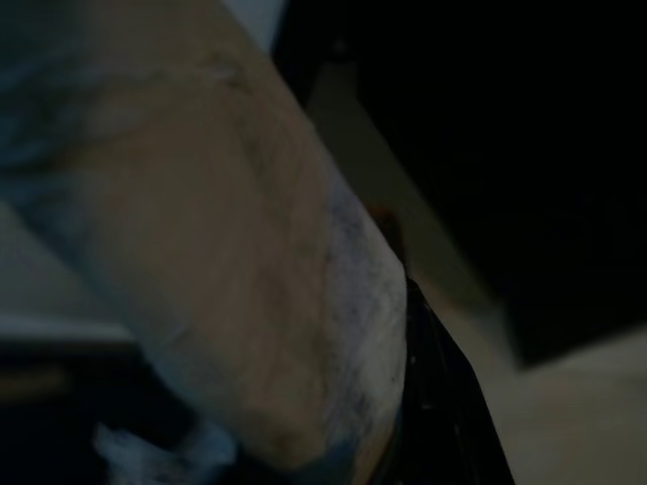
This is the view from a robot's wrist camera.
How far back from the lens is the point at (359, 378)?
1: 6.2 cm
2: 3.2 cm
Answer: 1
How far back from the lens is the point at (440, 329)?
1: 4.9 cm
2: 8.4 cm
Answer: 2
I want to know how far the point at (440, 329) is from the point at (359, 378).
1: 2.9 cm
2: 1.5 cm
Answer: 1
